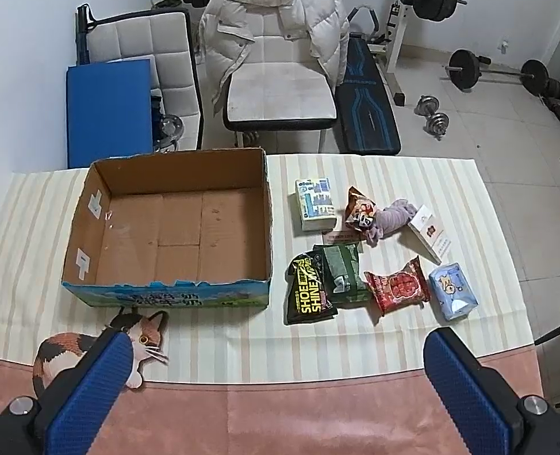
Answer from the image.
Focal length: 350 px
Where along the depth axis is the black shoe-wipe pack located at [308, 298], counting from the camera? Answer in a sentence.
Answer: I'd say 549 millimeters.
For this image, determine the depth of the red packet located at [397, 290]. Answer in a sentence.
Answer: It's 550 millimeters away.
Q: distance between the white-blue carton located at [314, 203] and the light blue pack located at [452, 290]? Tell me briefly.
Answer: About 286 millimeters.
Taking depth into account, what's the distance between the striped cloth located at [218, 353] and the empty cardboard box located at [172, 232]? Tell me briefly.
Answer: Around 229 millimeters.
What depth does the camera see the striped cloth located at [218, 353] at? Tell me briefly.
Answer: Somewhere near 522 millimeters.
